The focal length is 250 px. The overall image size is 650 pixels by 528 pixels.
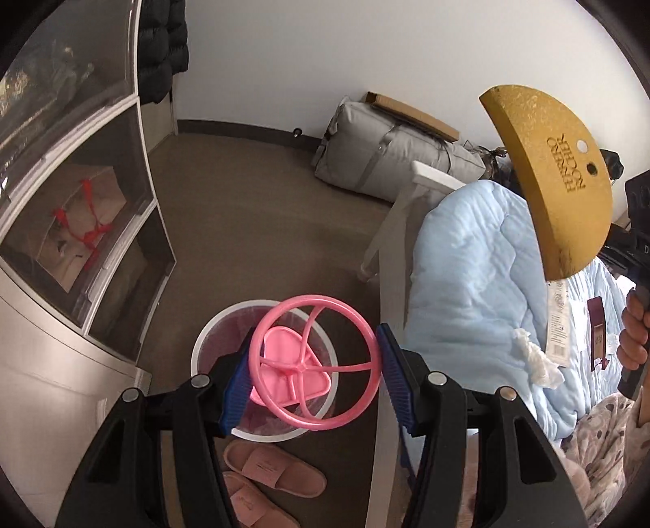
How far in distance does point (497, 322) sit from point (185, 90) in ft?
5.143

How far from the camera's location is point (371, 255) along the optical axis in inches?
29.88

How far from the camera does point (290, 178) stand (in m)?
1.093

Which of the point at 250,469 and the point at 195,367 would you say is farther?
the point at 250,469

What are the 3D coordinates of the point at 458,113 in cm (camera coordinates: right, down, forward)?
(68.6, -78.9, 91.8)

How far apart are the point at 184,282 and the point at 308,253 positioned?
440 millimetres

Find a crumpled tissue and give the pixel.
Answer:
(537, 358)

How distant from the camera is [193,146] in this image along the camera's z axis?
1.089 metres

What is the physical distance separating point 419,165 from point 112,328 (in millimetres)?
900

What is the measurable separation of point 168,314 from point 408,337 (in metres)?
0.664

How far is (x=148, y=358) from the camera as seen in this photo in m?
0.560

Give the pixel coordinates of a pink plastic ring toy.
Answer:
(315, 362)

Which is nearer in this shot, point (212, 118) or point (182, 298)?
point (182, 298)

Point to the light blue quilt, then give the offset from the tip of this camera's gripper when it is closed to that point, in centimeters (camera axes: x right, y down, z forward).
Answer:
(467, 284), offset (21.5, -1.6, 19.0)

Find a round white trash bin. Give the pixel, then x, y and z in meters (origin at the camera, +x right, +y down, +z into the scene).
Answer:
(211, 337), at (-0.199, 0.119, 0.413)

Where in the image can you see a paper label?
(558, 320)

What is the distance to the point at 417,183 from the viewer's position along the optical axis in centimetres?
50.7

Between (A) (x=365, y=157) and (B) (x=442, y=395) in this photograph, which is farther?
(A) (x=365, y=157)

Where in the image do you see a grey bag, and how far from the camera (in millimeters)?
(389, 154), 854 millimeters

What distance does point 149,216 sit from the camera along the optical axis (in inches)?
20.99

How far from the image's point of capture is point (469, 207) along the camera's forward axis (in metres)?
0.396

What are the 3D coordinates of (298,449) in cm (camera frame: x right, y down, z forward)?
(-5.9, 46.4, 53.6)

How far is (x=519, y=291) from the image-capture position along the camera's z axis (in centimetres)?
32.8
